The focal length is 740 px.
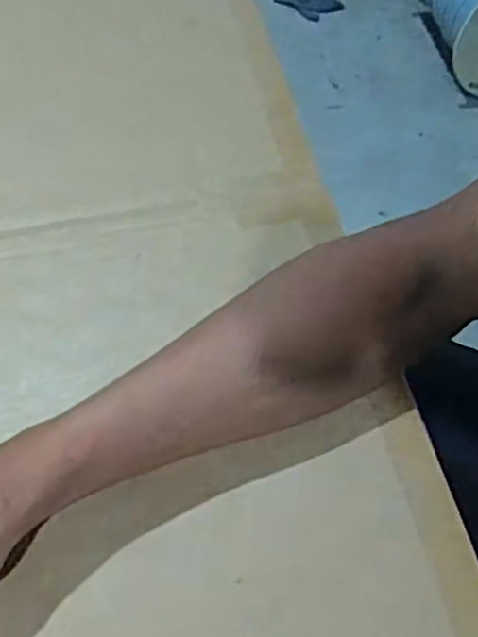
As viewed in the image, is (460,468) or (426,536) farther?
(460,468)

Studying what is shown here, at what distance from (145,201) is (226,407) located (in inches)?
7.31

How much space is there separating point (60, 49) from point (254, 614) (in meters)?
0.428

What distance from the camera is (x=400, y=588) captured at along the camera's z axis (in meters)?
0.380

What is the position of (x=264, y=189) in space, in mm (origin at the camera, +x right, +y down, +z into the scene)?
(18, -91, 515)

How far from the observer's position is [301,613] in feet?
1.229

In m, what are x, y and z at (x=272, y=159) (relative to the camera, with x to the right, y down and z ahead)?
(0.024, -0.115, 0.529)

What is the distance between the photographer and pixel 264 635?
1.211 ft

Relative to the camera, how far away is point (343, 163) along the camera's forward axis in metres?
1.498

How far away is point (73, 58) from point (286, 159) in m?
0.186

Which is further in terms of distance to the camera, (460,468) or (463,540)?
(460,468)

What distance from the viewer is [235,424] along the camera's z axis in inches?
15.14

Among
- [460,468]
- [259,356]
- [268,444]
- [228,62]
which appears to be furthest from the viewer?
[228,62]

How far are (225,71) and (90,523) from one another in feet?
1.213

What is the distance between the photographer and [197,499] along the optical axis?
0.400m

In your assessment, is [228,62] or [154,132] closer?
[154,132]

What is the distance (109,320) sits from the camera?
0.467 meters

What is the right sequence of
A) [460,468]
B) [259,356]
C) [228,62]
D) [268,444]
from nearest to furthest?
[259,356]
[268,444]
[460,468]
[228,62]

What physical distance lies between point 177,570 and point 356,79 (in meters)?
1.428

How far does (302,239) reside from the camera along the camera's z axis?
49.4 centimetres

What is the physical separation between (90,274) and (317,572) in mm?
230

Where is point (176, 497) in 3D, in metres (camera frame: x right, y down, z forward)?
(-0.034, 0.096, 0.399)

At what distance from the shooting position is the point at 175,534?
38.9cm
